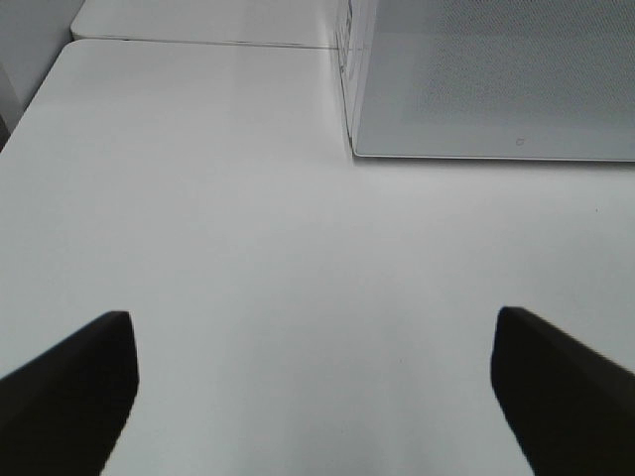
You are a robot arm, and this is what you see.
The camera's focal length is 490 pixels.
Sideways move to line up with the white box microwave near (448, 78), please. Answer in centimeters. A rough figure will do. Seen from the wrist camera, the white box microwave near (448, 78) is offset from the fingertips by 13 cm to the right.
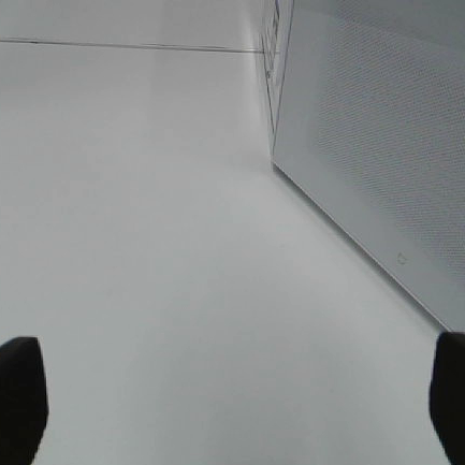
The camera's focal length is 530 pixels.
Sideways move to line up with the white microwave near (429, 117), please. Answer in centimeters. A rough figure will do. Seen from the wrist camera, the white microwave near (429, 117) is offset from the fingertips by 13 cm to the right.
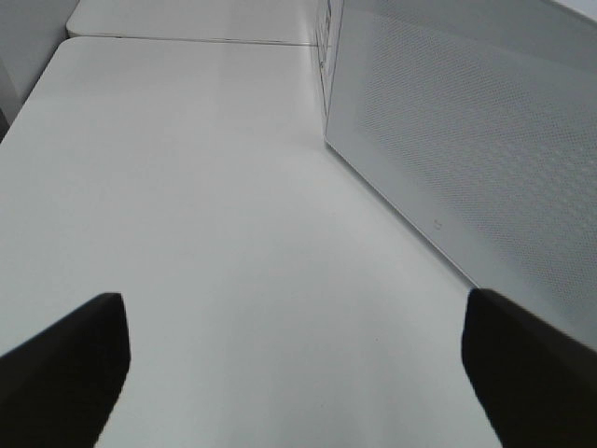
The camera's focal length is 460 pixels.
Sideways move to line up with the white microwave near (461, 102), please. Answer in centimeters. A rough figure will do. Seen from the wrist camera, the white microwave near (461, 102) is offset from the fingertips by 13 cm to the right.
